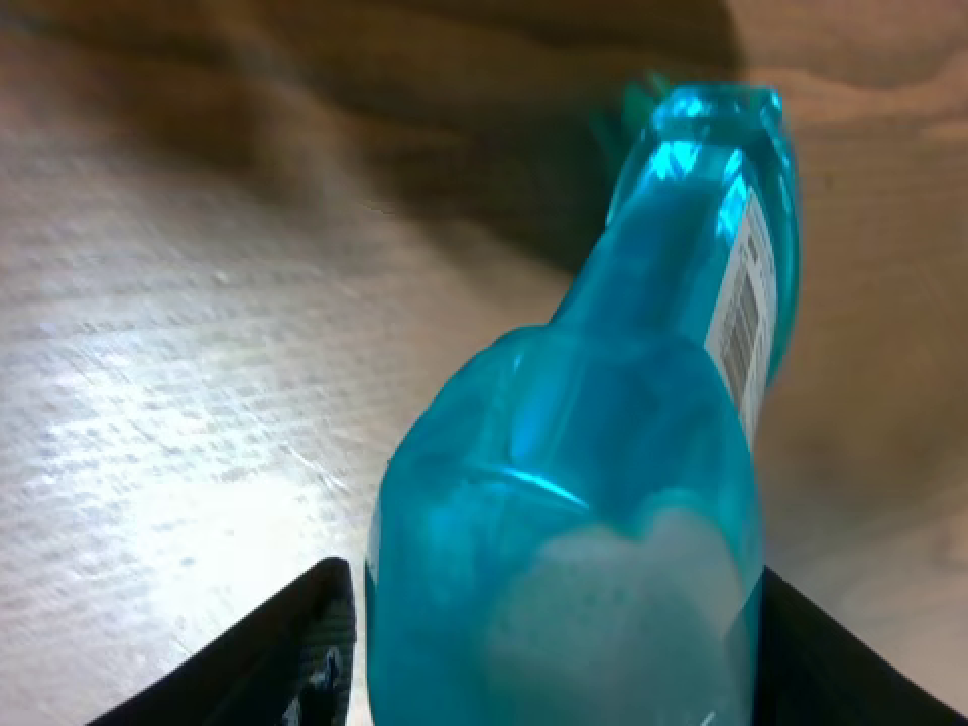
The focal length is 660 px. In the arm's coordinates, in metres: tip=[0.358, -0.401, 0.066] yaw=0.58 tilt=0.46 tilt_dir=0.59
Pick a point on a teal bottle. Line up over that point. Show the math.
Teal bottle: at (567, 543)
Where the gripper would land: (388, 385)
Offset right in the image ≈ -0.002 m
Offset up in the image ≈ 0.024 m, ignoring height (the point only appears below the landing spot because of the viewpoint)
Image right, in the arm's axes = (cos(yaw), sin(yaw)) = (cos(0.58), sin(0.58)) = (0.836, 0.548)
Image up, in the arm's axes = (-sin(yaw), cos(yaw)) = (-0.548, 0.836)
Move = offset right × image right + offset up × image up = -0.002 × (0.836, 0.548) + 0.024 × (-0.548, 0.836) = (-0.015, 0.019) m
Goal = tip + move = (0.358, -0.401) + (-0.015, 0.019) = (0.343, -0.382) m
Distance to move = √((-0.015)² + 0.019²) = 0.024 m
Lined up already (within 0.02 m)? 0.024 ≥ 0.02, so no
